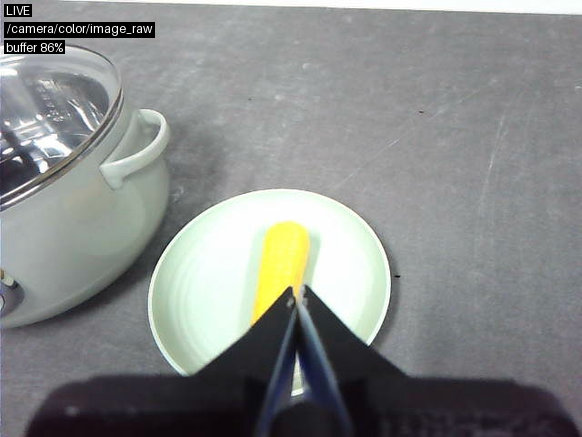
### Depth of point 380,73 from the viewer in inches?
22.7

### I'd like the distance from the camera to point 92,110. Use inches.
16.1

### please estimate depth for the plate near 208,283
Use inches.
14.5

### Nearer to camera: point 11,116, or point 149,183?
point 149,183

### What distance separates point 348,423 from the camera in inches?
2.7

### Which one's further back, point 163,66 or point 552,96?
point 163,66

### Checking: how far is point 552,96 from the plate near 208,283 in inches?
18.6

